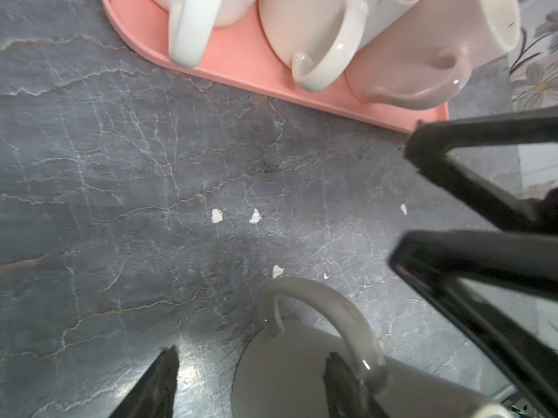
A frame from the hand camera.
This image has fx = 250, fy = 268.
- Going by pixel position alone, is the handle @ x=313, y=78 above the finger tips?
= yes
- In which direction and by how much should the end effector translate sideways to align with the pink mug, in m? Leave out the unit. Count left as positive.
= -0.12
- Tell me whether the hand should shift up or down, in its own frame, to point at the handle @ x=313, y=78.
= up
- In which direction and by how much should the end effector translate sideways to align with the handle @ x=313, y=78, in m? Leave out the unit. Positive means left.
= -0.04
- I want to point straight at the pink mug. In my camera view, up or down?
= up
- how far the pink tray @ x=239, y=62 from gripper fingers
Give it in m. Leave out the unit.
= 0.18
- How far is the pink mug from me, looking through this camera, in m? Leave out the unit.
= 0.19
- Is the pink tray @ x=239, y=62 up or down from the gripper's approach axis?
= up
